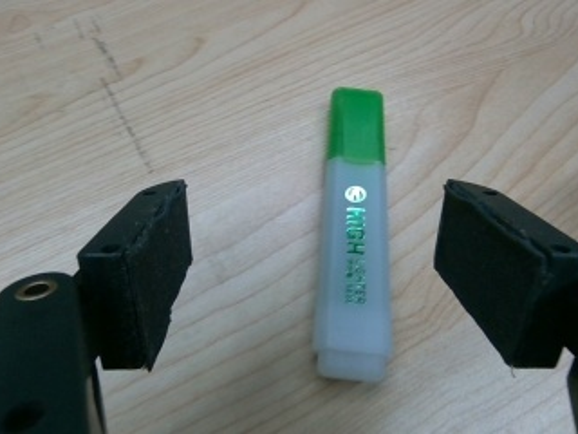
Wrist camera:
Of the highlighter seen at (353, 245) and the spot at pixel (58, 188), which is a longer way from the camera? The spot at pixel (58, 188)
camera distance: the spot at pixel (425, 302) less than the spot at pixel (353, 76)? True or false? True
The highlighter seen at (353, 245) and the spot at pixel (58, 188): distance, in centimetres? ~12.3 cm
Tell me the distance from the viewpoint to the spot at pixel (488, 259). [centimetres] ~8.5 cm
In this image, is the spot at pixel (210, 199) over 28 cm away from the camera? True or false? False
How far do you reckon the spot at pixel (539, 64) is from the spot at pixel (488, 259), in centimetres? ~17.6 cm
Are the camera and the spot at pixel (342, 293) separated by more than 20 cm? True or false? False
